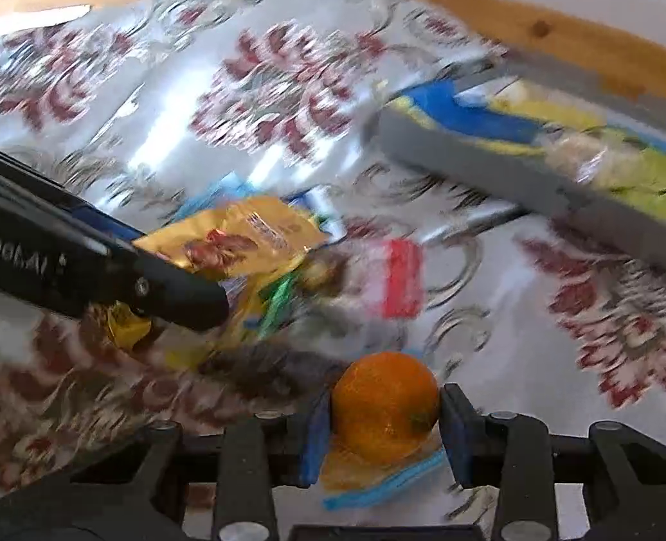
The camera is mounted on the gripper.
(1) Tell me whether the spot at pixel <632, 253> is closer to the camera than the spot at pixel <82, 62>.
Solution: Yes
(2) i need the depth for the spot at pixel <87, 63>
[centimetres] Number only.
Solution: 41.2
(3) Does the camera see the spot at pixel <45, 115> from a shorter distance than the spot at pixel <445, 42>?
Solution: Yes
(4) I'd like the distance from the camera to the spot at pixel <222, 89>. [centimetres] Number only.
Solution: 40.1
(5) How far is the spot at pixel <404, 192> from where the picture was taken, in centimetres? Number only.
Solution: 36.1
(6) Not the pixel distance, the real one: how far is the spot at pixel <632, 253> from the spot at pixel <45, 115>, in centimetres? Number only.
Solution: 48.2
(7) Let me check the distance from the spot at pixel <404, 192> to the spot at pixel <445, 42>. [centimetres] Number only.
Solution: 20.7
